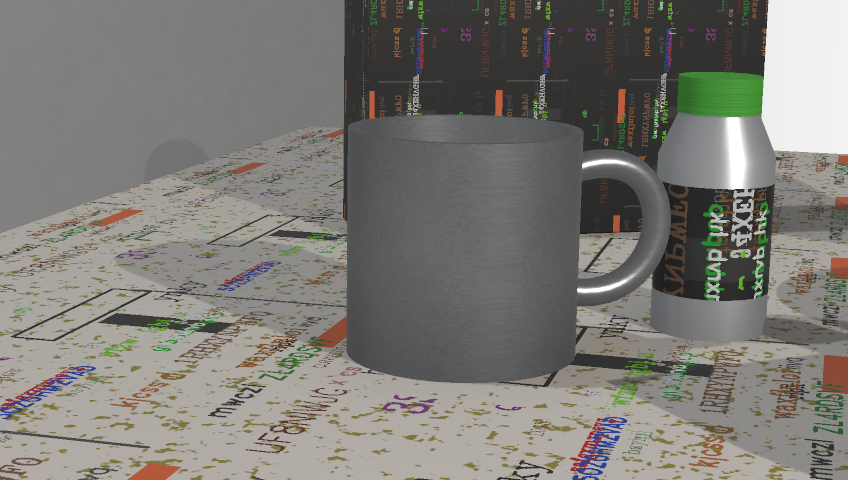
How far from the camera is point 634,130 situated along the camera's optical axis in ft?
2.44

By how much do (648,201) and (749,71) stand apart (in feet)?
0.77

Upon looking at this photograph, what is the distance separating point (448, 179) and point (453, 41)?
23.8cm

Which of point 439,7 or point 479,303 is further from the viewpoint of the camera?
point 439,7

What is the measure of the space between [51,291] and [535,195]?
221 millimetres

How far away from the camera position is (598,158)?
1.748ft

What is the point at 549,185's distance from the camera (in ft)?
1.63

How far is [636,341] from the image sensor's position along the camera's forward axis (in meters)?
0.55

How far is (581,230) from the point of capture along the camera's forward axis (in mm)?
747

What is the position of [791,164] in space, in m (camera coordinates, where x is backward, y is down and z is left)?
(-0.988, -0.048, -0.233)

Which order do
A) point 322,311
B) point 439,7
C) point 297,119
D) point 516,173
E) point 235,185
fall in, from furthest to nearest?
point 297,119, point 235,185, point 439,7, point 322,311, point 516,173

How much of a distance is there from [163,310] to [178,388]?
10.3 centimetres

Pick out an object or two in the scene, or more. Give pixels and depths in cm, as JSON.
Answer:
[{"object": "mug", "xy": [479, 244], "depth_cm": 49.0}]

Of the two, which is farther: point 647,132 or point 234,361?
point 647,132

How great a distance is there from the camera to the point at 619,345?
1.796 feet

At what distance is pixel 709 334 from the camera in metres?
0.55

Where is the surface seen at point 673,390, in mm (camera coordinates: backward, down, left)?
(-495, 48, -79)

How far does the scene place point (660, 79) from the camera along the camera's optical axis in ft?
2.44
